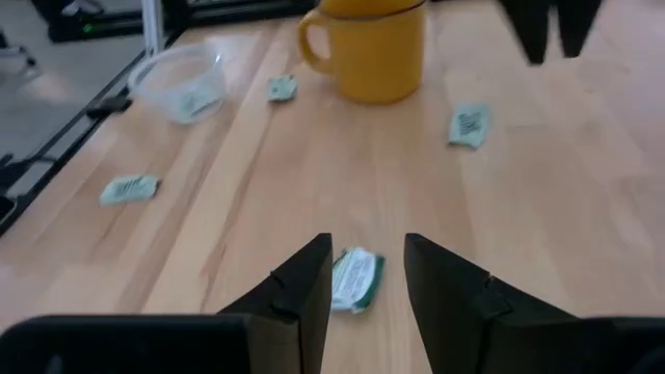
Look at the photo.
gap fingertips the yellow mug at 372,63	0.257m
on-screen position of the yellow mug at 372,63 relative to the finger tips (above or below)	Above
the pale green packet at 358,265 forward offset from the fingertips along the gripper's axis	0.103m
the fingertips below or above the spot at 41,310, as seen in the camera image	Above
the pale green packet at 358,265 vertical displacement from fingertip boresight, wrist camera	Down 0.074m
